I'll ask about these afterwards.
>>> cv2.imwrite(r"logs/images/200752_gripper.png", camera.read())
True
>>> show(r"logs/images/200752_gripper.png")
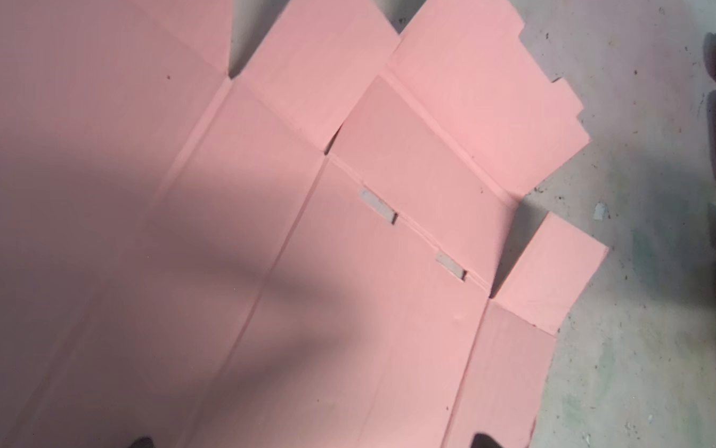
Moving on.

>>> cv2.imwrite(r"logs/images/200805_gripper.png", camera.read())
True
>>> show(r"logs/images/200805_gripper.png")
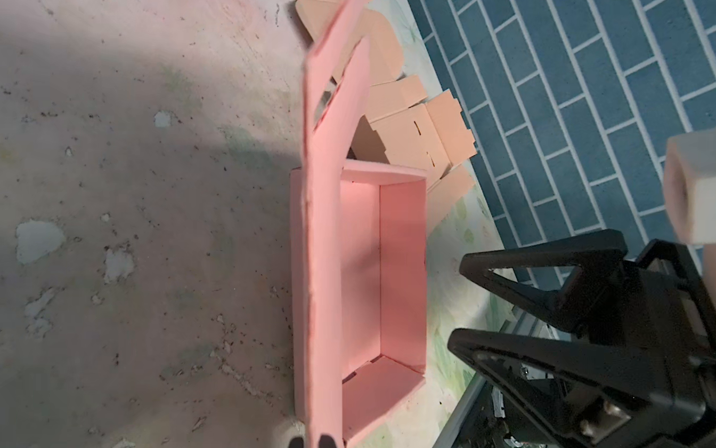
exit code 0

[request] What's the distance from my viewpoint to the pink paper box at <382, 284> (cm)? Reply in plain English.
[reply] Approximately 30.3 cm.
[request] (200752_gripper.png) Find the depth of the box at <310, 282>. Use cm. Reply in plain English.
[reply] Its depth is about 12.4 cm.
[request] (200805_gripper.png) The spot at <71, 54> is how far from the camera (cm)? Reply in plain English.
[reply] The spot at <71, 54> sits about 18.8 cm away.
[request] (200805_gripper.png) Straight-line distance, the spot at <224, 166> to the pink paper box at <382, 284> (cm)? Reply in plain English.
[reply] I get 15.4 cm.
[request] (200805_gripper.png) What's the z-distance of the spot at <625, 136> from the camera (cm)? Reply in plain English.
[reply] It's 61.5 cm away.
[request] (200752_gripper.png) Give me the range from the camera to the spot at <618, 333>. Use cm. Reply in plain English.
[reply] The camera is 24.6 cm from the spot at <618, 333>.
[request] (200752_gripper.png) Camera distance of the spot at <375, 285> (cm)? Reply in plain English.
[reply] Looks like 14.0 cm.
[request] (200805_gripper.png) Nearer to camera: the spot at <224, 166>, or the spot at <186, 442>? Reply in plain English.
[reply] The spot at <186, 442> is closest.
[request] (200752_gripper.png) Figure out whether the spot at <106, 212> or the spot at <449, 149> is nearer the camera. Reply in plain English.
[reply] I'd say the spot at <106, 212>.
